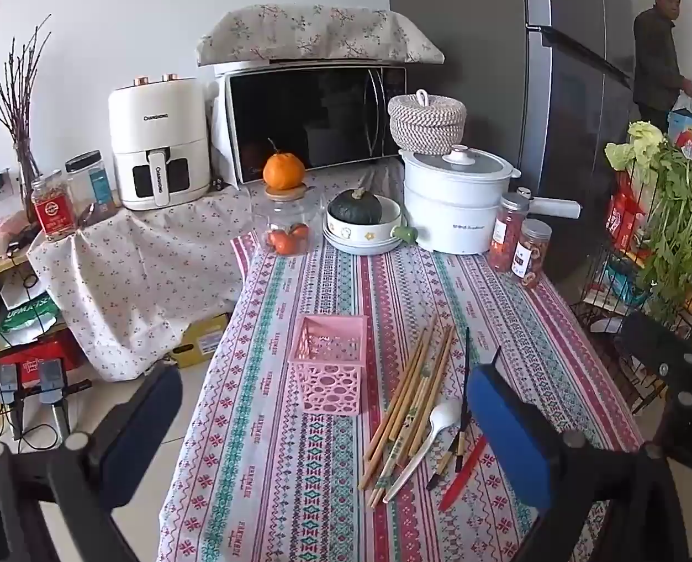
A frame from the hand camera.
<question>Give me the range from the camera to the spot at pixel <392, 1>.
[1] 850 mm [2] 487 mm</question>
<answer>1</answer>
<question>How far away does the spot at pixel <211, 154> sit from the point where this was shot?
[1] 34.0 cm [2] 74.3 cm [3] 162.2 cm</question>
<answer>2</answer>
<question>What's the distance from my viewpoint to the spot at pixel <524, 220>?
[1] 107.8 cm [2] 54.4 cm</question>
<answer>2</answer>
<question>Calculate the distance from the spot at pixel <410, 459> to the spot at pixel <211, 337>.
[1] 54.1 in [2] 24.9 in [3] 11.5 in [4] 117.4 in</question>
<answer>2</answer>
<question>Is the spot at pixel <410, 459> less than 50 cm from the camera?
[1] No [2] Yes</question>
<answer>2</answer>
